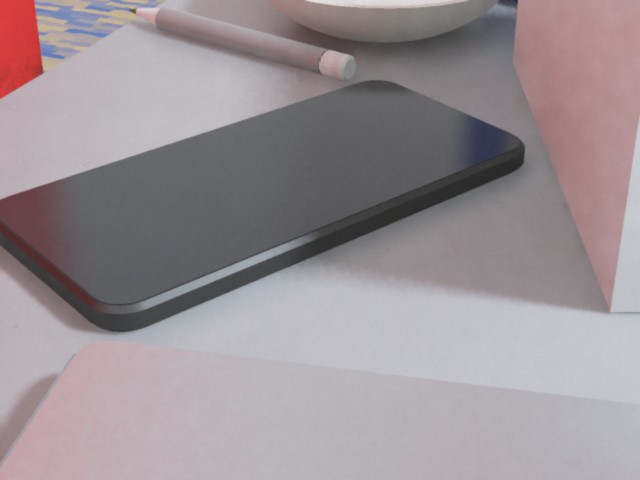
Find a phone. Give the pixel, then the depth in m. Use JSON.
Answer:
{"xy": [247, 200], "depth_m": 0.342}

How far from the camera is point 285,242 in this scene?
32.2cm

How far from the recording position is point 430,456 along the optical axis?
0.781 ft

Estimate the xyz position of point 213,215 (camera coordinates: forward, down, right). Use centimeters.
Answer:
(33.5, -0.7, -3.1)

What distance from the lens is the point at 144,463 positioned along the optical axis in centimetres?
23.6

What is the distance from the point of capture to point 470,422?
0.812 ft

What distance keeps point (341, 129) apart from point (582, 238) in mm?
92

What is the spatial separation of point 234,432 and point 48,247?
0.10 m

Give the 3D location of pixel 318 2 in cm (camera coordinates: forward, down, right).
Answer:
(44.5, -9.1, -0.1)

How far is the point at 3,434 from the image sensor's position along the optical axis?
26.3 centimetres

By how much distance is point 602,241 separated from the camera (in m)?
0.31

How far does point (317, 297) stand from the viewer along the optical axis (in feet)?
1.02

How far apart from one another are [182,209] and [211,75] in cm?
12.4

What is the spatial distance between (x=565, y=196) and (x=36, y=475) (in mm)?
193

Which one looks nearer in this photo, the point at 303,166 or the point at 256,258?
the point at 256,258

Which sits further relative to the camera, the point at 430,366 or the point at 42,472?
the point at 430,366

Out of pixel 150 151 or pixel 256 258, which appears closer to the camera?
pixel 256 258

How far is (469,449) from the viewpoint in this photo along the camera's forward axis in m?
0.24
